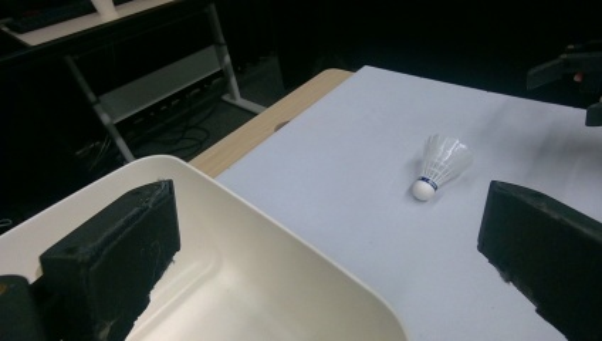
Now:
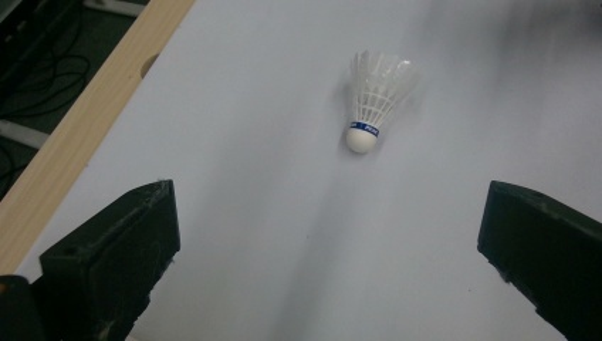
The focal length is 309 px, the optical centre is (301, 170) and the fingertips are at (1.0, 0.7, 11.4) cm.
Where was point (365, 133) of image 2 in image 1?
[427, 185]
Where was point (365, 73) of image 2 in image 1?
[434, 147]
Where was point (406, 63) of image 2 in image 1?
[464, 147]
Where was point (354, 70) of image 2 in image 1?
[426, 146]
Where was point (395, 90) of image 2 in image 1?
[453, 161]
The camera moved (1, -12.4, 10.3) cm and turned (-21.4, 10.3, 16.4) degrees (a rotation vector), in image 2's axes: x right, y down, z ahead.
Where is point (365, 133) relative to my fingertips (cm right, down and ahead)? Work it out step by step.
In image 1: (427, 185)
Lens distortion: small
Corrected for the turn = (427, 185) rotated by (21.4, -10.3, -16.4) degrees = (355, 40)
Disparity in y = 40 - 133 = -93 px
Pixels from centre = 40 - 170 = -130 px
Depth = (focal length * move down - pixels from centre * move ahead) / disparity = (309 * (-12.4) - (-130) * 10.3) / (-93) = (-3831.6 - (-1339)) / (-93) = -2492.6 / (-93) = 26.8 cm
Right of the camera = (x - centre x) * depth / focal length = (365 - 301) * 26.8 / 309 = 5.6 cm
Down from the camera = (y - centre y) * depth / focal length = (133 - 170) * 26.8 / 309 = -3.2 cm
From the fingertips = (right, down, depth) - fingertips = (5.6, -3.2, 26.8) - (1.0, 0.7, 11.4) = (4.6, -3.9, 15.4) cm
If I closed now, would that point be between the fingertips? no
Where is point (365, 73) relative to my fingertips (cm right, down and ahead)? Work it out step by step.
In image 1: (434, 147)
Lens distortion: small
Corrected for the turn = (434, 147) rotated by (21.4, -10.3, -16.4) degrees = (355, -5)
Disparity in y = -5 - 73 = -78 px
Pixels from centre = -5 - 170 = -175 px
Depth = (focal length * move down - pixels from centre * move ahead) / disparity = (309 * (-12.4) - (-175) * 10.3) / (-78) = (-3831.6 - (-1802.5)) / (-78) = -2029.1 / (-78) = 26.0 cm
Right of the camera = (x - centre x) * depth / focal length = (365 - 301) * 26.0 / 309 = 5.4 cm
Down from the camera = (y - centre y) * depth / focal length = (73 - 170) * 26.0 / 309 = -8.2 cm
From the fingertips = (right, down, depth) - fingertips = (5.4, -8.2, 26.0) - (1.0, 0.7, 11.4) = (4.4, -8.9, 14.6) cm
If I closed now, would that point be between the fingertips? no
